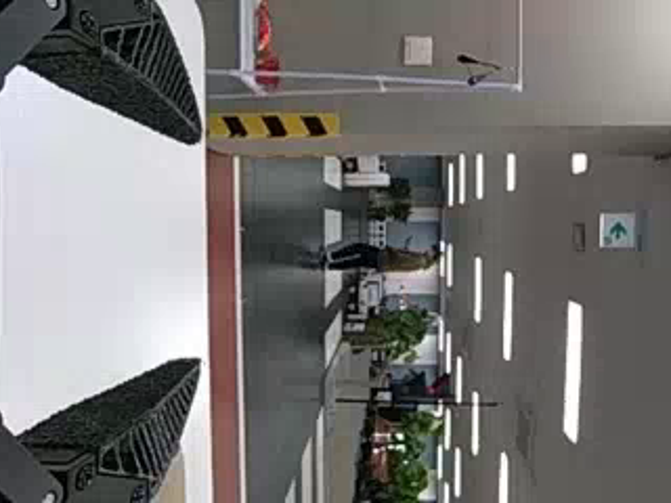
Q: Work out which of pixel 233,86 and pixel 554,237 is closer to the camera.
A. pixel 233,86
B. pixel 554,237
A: A
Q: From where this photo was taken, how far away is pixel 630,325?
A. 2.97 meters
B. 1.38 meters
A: A
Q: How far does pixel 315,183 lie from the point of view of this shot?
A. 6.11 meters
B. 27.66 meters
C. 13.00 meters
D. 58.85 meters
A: A
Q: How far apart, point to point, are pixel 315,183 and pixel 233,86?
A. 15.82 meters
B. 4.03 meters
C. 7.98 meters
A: B
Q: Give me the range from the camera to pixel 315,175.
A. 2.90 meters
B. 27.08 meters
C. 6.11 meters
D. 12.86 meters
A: C
